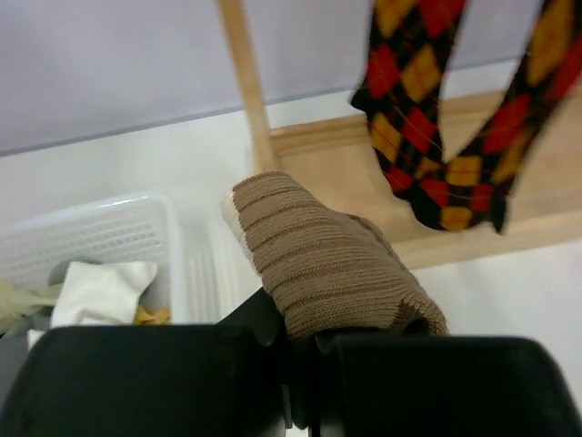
Can you tell if point x=178, y=262 is closer to the camera than point x=44, y=261?
yes

Can you tell if point x=25, y=251 is closer to the camera than point x=432, y=70?
no

Can you tell if point x=421, y=344 is closer to the camera than point x=56, y=93?
yes

How far away does point x=52, y=315 sit from the point where this was shot? No need to be exact.
approx. 365 mm

Compute the norm of the vector from point x=432, y=70 to point x=52, y=315. No need to be exact.
approx. 441 mm

Point x=178, y=262 and point x=25, y=251: distance? No need to be exact.
approx. 218 mm

